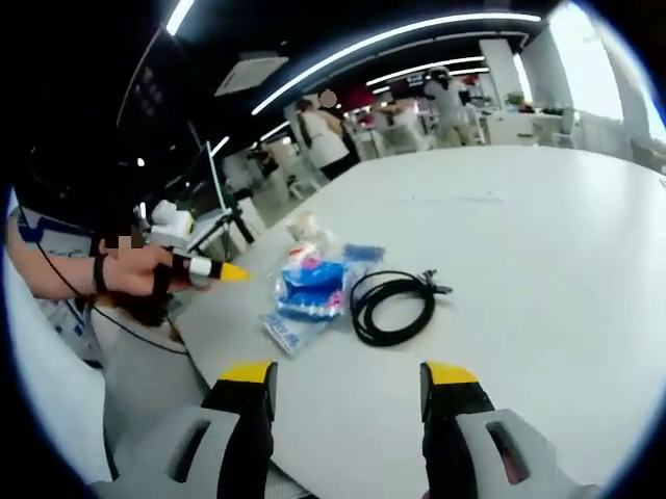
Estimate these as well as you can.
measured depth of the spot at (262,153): 12.3 feet
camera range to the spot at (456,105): 6.1 feet
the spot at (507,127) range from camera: 6.0 feet
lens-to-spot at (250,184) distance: 13.9 feet
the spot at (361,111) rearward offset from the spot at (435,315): 8.8 feet
